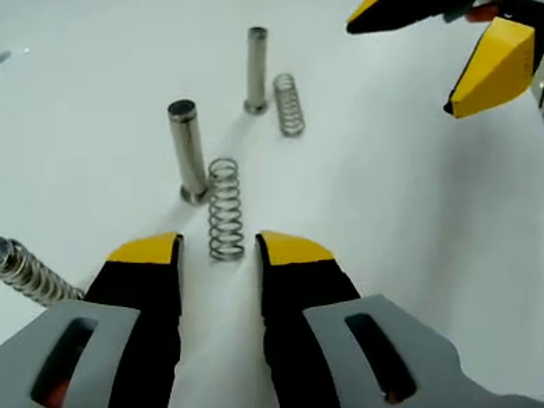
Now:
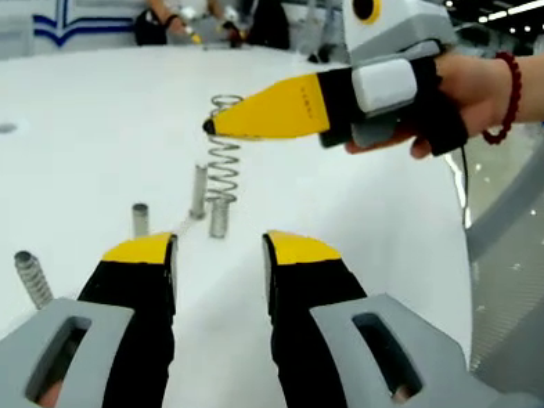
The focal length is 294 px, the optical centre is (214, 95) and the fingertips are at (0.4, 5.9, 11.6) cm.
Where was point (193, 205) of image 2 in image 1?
[249, 94]
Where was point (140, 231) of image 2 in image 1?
[180, 145]
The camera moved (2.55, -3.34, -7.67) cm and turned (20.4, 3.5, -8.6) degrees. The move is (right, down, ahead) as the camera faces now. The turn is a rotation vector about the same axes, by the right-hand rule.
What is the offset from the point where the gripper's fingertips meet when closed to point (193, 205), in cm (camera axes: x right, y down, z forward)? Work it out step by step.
Match in image 1: (249, 94)
Lens distortion: small
With the camera's turn undone = (249, 94) rotated by (-20.4, -3.5, 8.6) degrees = (224, 207)
Disparity in x = 224 - 193 = 31 px
Pixels from centre = 224 - 214 = 10 px
Depth = (focal length · move right - pixels from centre · move ahead) / disparity = (294 · 2.55 - 10 · (-7.67)) / 31 = (749.7 - (-76.7)) / 31 = 826.4 / 31 = 26.7 cm
Right of the camera ≈ -2.0 cm
Down from the camera ≈ 10.5 cm
From the fingertips = (right, down, depth) - fingertips = (-2.0, 10.5, 26.7) - (0.4, 5.9, 11.6) = (-2.4, 4.6, 15.1) cm
Would the fingertips close on that exact spot? no
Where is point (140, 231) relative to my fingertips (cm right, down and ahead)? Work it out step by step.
Match in image 1: (180, 145)
Lens distortion: too large to triangulate
Estimated depth ≈ 18.3 cm
Right of the camera ≈ -5.1 cm
Down from the camera ≈ 9.4 cm
From the fingertips = (right, down, depth) - fingertips = (-5.1, 9.4, 18.3) - (0.4, 5.9, 11.6) = (-5.5, 3.5, 6.7) cm
Would the fingertips close on that exact spot? no
